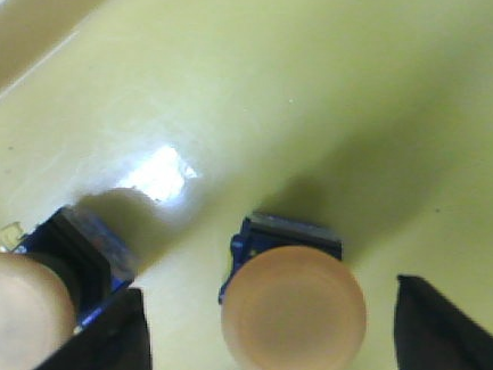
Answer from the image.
Quick one: lateral offset from the jaws to the yellow tray at (396, 63)? Use a full sentence.

The lateral shift required before the jaws line up with the yellow tray at (396, 63) is 0.046 m right.

Robot self-check: advance 0.06 m in gripper direction; still short of the yellow tray at (396, 63)?

Yep

Estimate the straight-line distance from the gripper tips to the yellow-capped button at (294, 314). Use a full sentence.

Right now, the yellow-capped button at (294, 314) is 0.032 m from the gripper tips.

Work out whether, in its camera frame, the gripper shifts up or down to point straight at the yellow tray at (396, 63). Use a full sentence.

To face the yellow tray at (396, 63) head-on, the arm should shift in its camera frame up.

